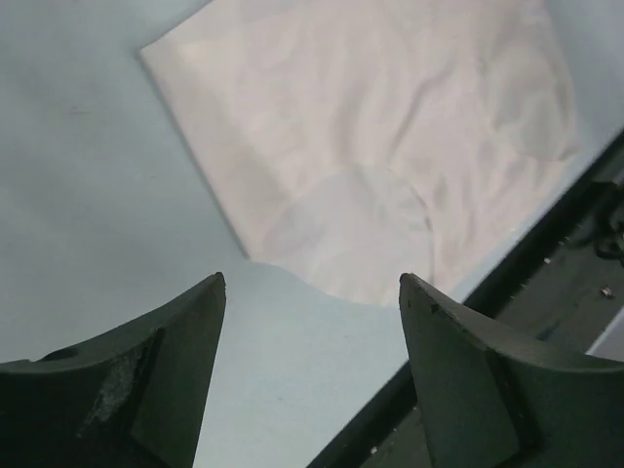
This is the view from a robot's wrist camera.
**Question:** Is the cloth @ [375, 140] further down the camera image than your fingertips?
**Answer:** no

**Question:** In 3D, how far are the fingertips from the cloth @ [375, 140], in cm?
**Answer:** 12.4 cm

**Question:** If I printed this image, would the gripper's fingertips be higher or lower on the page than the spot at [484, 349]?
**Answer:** higher

